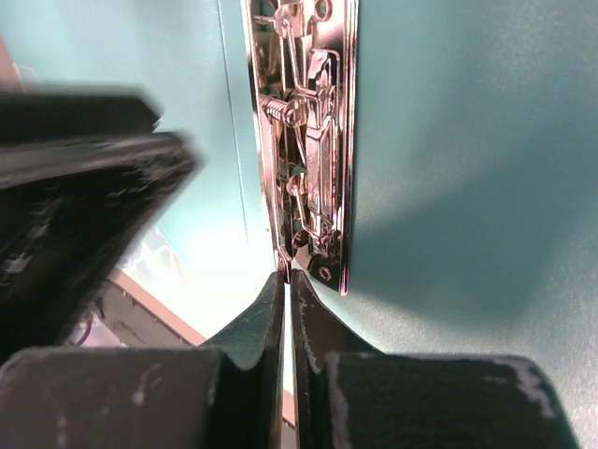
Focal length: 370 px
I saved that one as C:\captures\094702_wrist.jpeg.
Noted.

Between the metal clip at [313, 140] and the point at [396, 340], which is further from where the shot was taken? The point at [396, 340].
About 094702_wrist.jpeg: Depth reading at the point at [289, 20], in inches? 4.0 in.
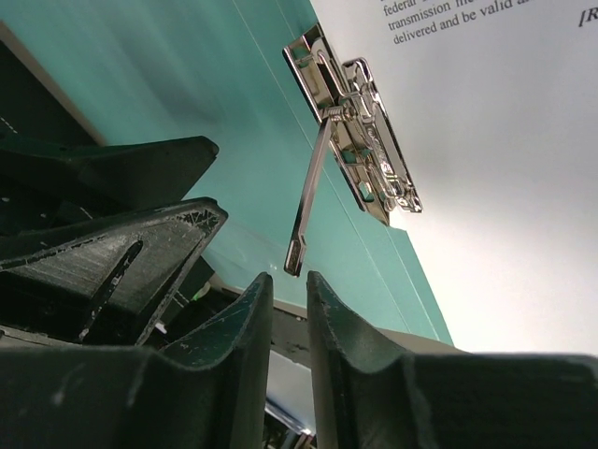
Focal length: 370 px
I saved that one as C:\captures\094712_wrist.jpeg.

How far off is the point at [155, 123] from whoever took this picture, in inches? 9.9 in.
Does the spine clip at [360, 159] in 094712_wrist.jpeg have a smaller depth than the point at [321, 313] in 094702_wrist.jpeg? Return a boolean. False
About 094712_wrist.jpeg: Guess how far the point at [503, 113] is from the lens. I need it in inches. 4.4 in.
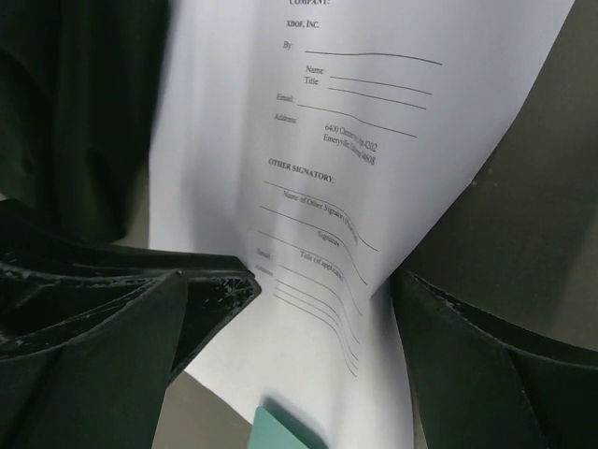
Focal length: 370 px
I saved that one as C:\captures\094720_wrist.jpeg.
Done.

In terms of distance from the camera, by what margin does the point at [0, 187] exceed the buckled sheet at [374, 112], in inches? 5.8 in.
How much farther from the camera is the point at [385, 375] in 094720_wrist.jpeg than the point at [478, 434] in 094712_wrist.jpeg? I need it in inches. 5.0 in.
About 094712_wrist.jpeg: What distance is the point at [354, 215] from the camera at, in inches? 7.7 in.
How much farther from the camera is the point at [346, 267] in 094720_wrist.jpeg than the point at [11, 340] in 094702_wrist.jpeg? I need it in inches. 2.3 in.
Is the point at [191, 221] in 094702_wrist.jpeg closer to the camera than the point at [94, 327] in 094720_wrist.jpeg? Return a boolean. False
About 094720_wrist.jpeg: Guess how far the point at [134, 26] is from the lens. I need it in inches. 8.0 in.
